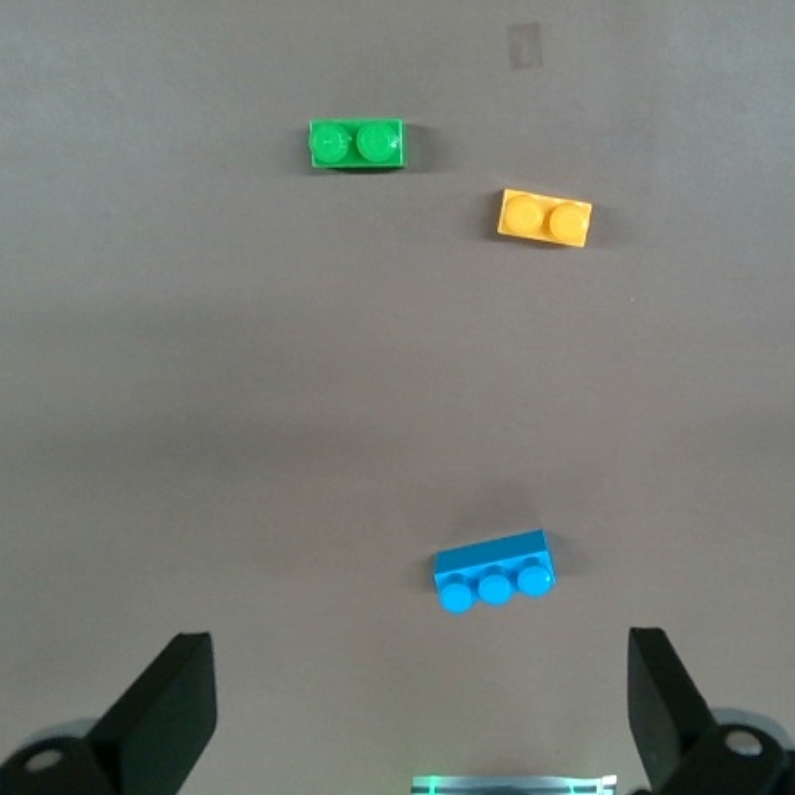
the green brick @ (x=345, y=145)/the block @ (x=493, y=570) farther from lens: The block
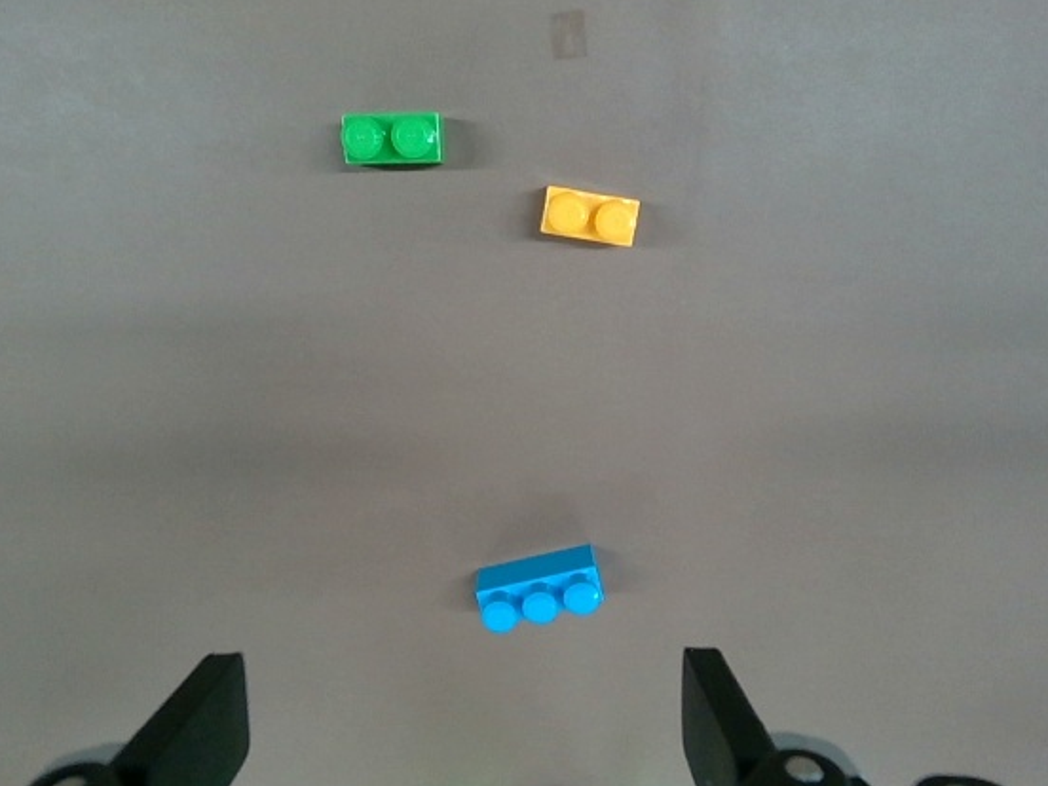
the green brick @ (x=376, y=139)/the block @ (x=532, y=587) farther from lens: The block
